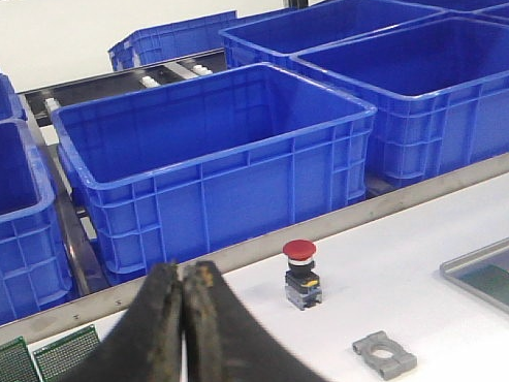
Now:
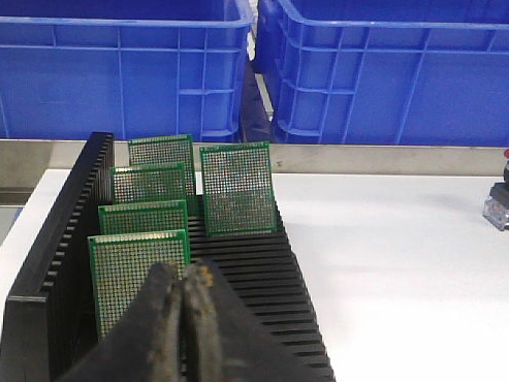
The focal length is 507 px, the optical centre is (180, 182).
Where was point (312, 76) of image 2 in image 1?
[121, 224]
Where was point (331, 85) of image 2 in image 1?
[139, 226]
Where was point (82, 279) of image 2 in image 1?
out of view
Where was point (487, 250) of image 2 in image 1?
[297, 332]
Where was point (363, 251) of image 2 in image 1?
hidden
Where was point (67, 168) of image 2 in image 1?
out of view
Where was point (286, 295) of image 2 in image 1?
out of view
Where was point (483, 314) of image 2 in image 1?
out of view
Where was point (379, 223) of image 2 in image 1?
hidden
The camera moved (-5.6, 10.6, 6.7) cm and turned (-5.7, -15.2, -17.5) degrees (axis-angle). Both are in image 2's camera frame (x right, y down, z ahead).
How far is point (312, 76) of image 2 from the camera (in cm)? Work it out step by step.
Same point in image 1: (121, 224)
Lens distortion: small
Without the rotation = (121, 224) rotated by (5.7, 15.2, 17.5) degrees = (252, 175)
Disparity in y = 175 − 76 = 99 px
Pixels from centre = 175 − 182 = -7 px
Depth = (focal length × move down − pixels from centre × move ahead) / disparity = (507 × 10.6 − (-7) × 6.7) / 99 = (5374.2 − (-46.9)) / 99 = 5421.1 / 99 = 54.8 cm
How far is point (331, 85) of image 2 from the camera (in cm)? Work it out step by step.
Same point in image 1: (139, 226)
Lens distortion: small
Without the rotation = (139, 226) rotated by (5.7, 15.2, 17.5) degrees = (269, 182)
Disparity in y = 182 − 85 = 97 px
Pixels from centre = 182 − 182 = 0 px
Depth = (focal length × move down − pixels from centre × move ahead) / disparity = (507 × 10.6 − 0 × 6.7) / 97 = (5374.2 − 0) / 97 = 5374.2 / 97 = 55.4 cm
